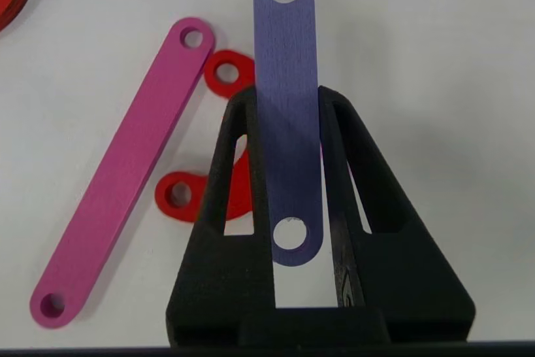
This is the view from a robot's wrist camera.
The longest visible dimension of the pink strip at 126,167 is 5.1 inches.
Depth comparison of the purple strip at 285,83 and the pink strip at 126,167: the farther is the pink strip.
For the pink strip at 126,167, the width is 0.8 inches.
